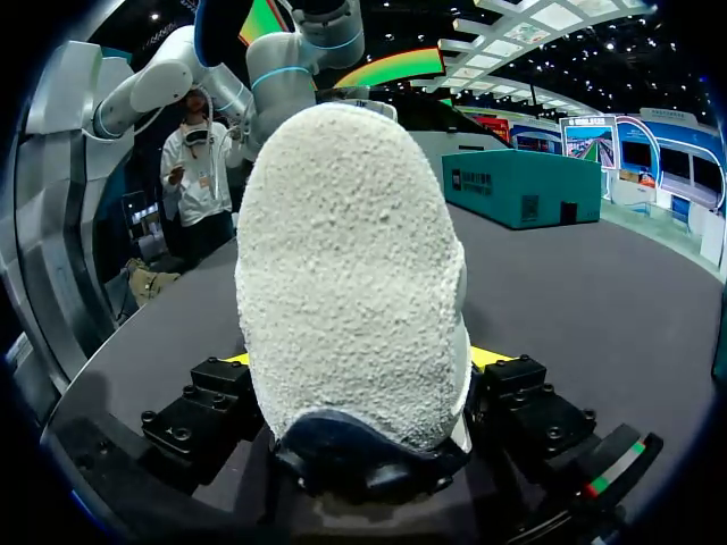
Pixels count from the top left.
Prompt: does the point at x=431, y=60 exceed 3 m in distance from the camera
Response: yes

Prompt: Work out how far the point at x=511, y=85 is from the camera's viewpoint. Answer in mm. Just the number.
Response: 4771

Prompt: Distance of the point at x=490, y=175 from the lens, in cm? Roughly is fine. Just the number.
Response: 41

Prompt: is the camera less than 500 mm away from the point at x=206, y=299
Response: yes

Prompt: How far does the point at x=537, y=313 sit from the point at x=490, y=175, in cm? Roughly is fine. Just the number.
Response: 34

